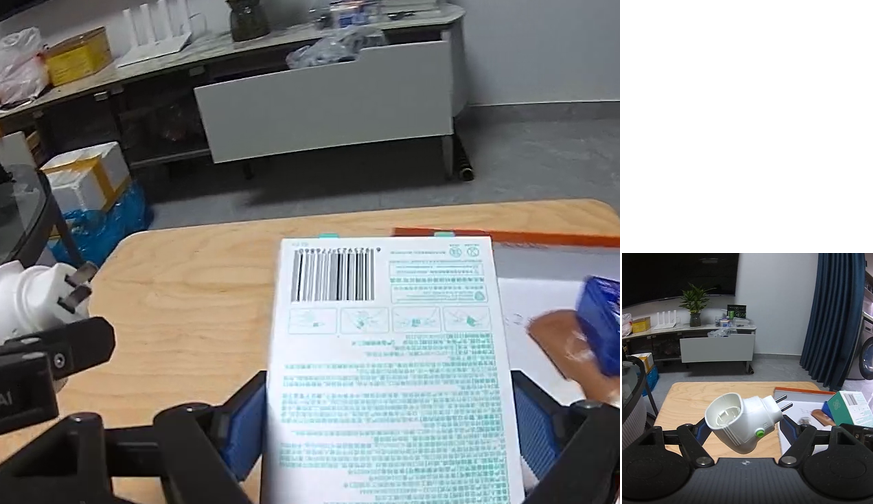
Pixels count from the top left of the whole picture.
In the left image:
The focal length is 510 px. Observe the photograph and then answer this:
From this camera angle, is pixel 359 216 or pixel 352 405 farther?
pixel 359 216

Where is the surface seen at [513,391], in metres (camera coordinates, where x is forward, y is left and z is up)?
(0.106, -0.045, -0.032)

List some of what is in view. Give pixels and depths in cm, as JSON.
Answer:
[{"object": "white-and-green box", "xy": [388, 382], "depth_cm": 11.1}]

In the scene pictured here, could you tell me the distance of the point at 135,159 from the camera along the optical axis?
1.448 m

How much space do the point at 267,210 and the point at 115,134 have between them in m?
0.518

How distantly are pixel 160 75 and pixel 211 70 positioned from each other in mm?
162

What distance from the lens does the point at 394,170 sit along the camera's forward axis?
147.8cm

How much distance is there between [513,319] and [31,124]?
1523mm

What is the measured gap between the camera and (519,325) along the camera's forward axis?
377mm

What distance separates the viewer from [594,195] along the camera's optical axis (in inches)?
47.11

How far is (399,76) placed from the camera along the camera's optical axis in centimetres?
113.0

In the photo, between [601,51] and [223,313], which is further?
[601,51]

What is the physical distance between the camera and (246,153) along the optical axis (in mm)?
1275

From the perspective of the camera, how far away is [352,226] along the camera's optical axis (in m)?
0.549

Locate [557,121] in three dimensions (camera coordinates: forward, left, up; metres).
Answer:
(1.592, -0.853, 0.467)

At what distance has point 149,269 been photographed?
0.562 metres

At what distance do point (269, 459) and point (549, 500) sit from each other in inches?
2.52

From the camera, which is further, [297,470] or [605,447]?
[297,470]
